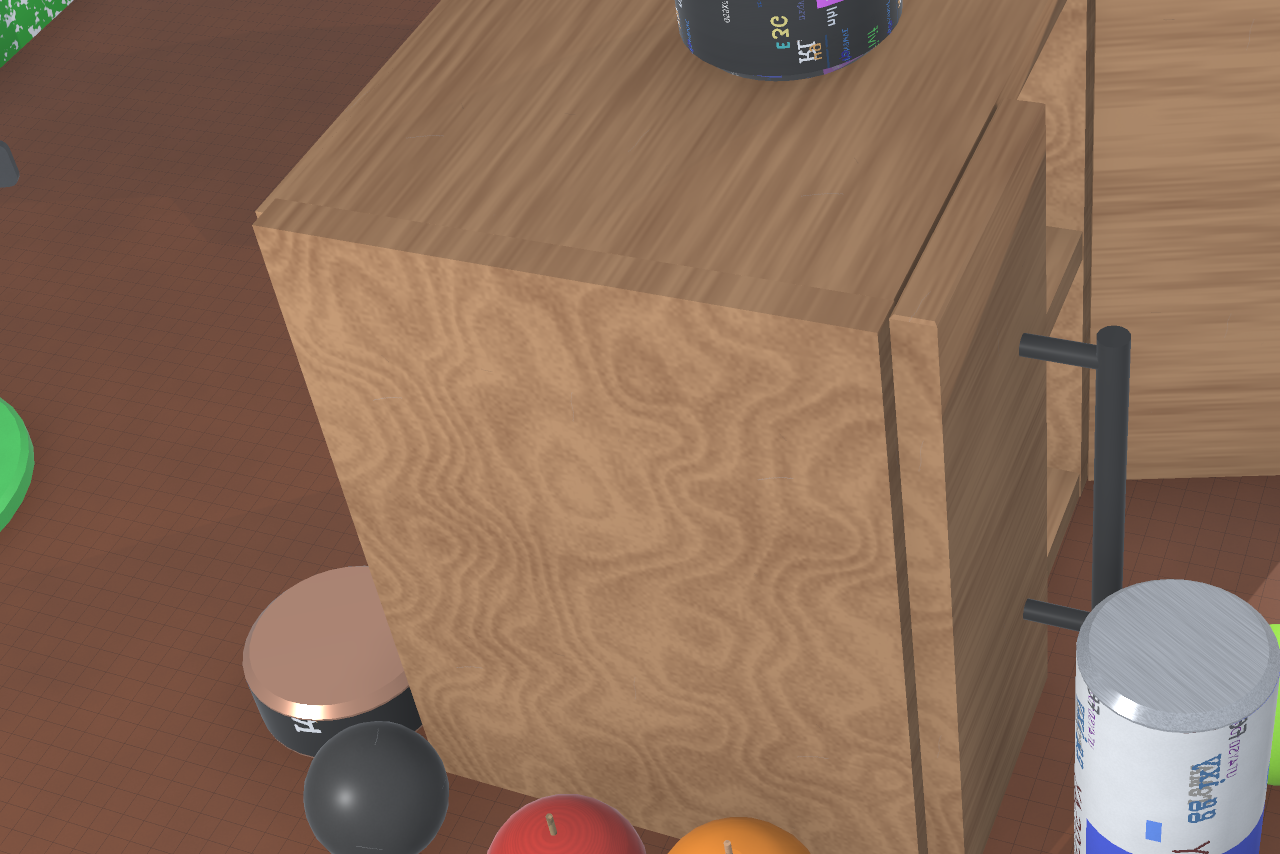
The distance between the lens and the surface at (1138, 709) is 646 mm.
The scene depth at the surface at (897, 632) is 638 mm.
Weighing the can at pixel (1173, 721) against the ball at pixel (376, 791) for camera distance, the nearer is the can.
From the lens, the surface at (41, 815) is about 835 mm away.
Measured from the camera, the surface at (1160, 722) is 643 mm away.
